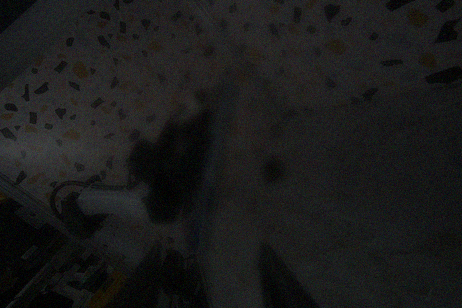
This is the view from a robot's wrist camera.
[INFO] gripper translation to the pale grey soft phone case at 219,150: Right 0.9 cm, up 2.6 cm, forward 6.6 cm.
